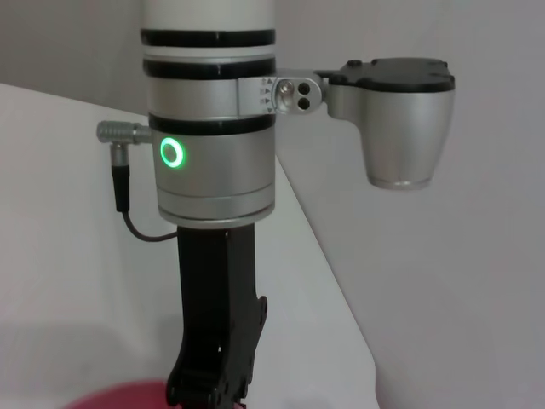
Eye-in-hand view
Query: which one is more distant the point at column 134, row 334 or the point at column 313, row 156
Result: the point at column 313, row 156
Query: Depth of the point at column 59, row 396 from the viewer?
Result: approximately 35.2 centimetres
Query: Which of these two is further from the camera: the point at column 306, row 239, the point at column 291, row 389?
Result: the point at column 306, row 239
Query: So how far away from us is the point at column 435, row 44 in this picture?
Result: approximately 50.6 centimetres
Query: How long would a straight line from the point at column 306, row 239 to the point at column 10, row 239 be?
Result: approximately 33.8 centimetres
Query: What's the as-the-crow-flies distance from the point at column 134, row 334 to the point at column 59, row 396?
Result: approximately 6.8 centimetres
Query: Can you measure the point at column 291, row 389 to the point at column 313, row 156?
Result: approximately 30.5 centimetres
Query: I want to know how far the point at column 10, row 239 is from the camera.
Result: approximately 41.6 centimetres
